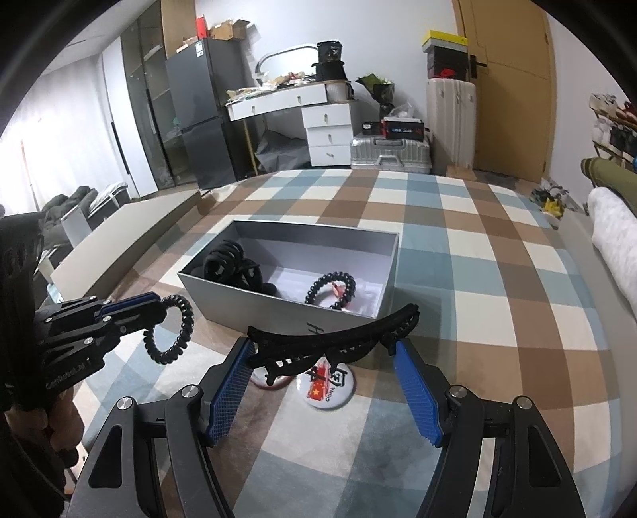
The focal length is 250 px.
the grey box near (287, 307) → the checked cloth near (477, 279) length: 20.8 cm.
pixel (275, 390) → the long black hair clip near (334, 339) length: 9.8 cm.
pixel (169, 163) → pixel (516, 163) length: 337.3 cm.
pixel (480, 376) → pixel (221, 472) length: 21.0 cm.
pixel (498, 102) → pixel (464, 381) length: 218.4 cm.
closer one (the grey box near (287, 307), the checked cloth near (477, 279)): The grey box.
